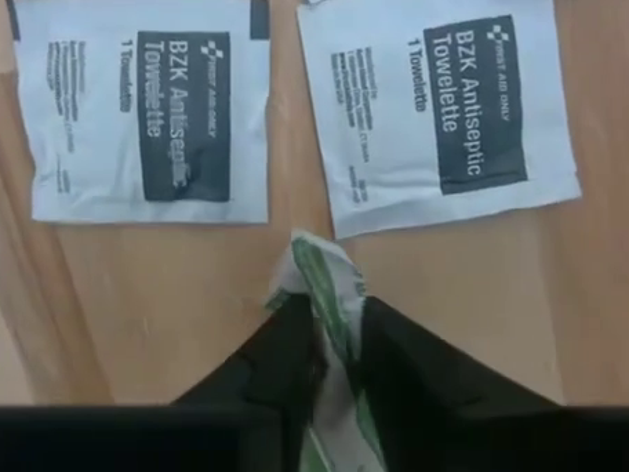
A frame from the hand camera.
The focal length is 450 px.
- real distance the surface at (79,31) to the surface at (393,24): 6.4 centimeters
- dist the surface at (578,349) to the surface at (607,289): 1.6 centimeters
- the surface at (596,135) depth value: 10.1 centimeters
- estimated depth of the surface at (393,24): 9.2 centimeters
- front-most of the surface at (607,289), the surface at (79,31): the surface at (79,31)
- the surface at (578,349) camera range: 11.1 centimeters
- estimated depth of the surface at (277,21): 9.0 centimeters
